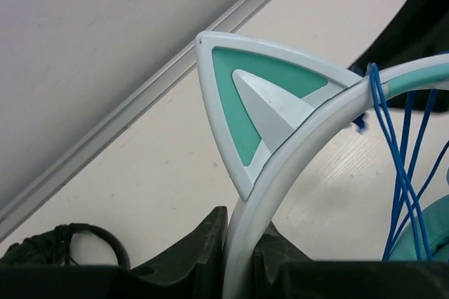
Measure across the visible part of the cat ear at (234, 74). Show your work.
Real size ≈ 4.1 cm
Edge pixels: (197, 38), (294, 131)
Apparent size = √((294 - 197)² + (131 - 38)²) = 134 px
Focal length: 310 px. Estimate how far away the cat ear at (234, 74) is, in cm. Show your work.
Distance from the camera = focal length × real size / apparent size = 310 × 4.1 / 134 = 9.5 cm
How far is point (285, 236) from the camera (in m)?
0.478
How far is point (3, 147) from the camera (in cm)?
46.8
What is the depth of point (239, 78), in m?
0.094
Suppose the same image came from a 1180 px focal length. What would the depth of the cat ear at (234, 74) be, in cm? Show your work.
Distance from the camera = focal length × real size / apparent size = 1180 × 4.1 / 134 = 36.1 cm
